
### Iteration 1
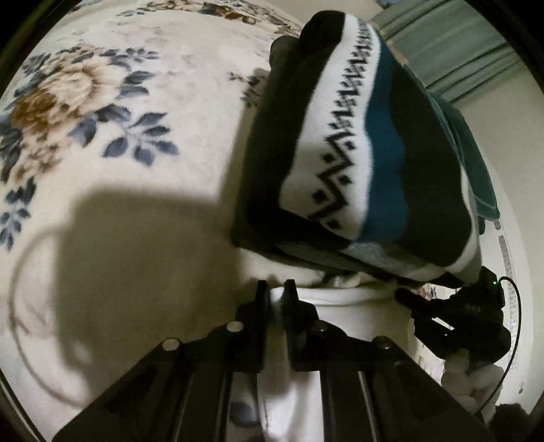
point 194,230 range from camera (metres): 0.12
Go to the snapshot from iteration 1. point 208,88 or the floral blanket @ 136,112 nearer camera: floral blanket @ 136,112

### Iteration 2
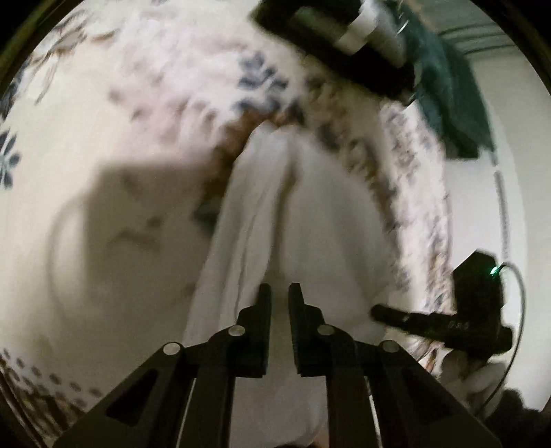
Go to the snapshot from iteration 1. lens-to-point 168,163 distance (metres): 0.12
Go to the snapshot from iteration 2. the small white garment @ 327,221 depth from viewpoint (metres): 0.20
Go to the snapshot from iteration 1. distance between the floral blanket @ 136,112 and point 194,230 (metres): 0.11
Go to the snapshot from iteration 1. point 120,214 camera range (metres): 0.10
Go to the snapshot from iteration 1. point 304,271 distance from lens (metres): 0.16
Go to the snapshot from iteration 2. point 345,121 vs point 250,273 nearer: point 250,273
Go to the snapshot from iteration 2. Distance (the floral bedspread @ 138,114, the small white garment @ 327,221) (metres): 0.20
